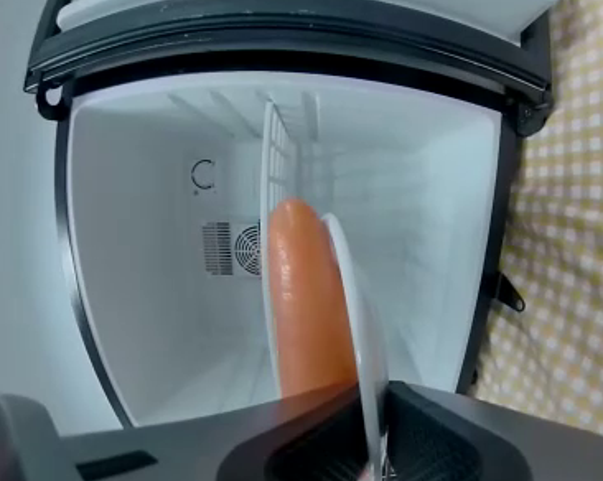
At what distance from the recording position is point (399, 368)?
1.099 ft

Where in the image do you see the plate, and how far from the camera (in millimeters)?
(358, 330), 94 millimeters

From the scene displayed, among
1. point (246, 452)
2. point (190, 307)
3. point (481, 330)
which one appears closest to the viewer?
point (246, 452)

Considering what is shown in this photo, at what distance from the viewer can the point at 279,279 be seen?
118 mm

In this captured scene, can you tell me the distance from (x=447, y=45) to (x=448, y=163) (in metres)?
0.147

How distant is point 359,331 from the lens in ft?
0.306

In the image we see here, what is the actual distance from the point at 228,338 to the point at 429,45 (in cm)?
47.7

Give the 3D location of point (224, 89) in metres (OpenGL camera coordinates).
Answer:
(-0.065, 0.116, -0.188)

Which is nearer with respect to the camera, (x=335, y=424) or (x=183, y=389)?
(x=335, y=424)

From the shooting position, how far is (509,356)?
6.96 inches

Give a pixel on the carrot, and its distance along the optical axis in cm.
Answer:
(303, 297), 11.2 cm

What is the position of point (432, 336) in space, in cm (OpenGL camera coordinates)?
(16.7, -12.8, -27.9)

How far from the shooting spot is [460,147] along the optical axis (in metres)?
0.218

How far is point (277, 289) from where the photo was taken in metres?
0.118

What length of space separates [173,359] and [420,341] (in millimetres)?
359

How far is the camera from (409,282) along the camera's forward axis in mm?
364

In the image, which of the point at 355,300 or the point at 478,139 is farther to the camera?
the point at 478,139

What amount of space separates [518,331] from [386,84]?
25.7 centimetres

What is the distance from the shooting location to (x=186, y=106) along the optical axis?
0.718 ft
